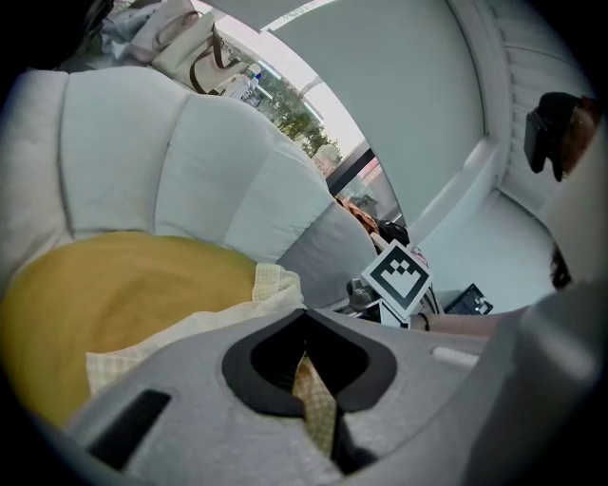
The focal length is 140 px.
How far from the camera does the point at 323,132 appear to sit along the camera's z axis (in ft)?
2.781

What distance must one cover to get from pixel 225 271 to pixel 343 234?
0.276 metres

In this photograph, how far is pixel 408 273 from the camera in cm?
13.3

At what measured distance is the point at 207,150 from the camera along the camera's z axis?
0.723 ft

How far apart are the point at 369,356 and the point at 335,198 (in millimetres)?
918

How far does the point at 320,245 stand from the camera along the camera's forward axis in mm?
340

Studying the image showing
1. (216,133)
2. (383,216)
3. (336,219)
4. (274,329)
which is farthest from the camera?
(383,216)

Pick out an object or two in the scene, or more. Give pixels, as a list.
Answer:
- cloth [319, 408]

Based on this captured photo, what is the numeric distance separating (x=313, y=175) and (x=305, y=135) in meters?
0.746

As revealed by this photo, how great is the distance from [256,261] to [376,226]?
0.919m

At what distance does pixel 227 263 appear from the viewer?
0.228 meters

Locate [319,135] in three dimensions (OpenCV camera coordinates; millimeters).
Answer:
(112, -729, 865)

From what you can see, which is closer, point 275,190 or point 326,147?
point 275,190

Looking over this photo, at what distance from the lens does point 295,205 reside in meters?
0.340

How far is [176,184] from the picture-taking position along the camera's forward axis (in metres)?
0.190

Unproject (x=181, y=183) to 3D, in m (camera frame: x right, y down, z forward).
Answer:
(-0.212, -0.099, 0.197)

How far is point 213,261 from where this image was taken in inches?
8.25

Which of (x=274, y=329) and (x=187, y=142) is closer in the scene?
(x=274, y=329)
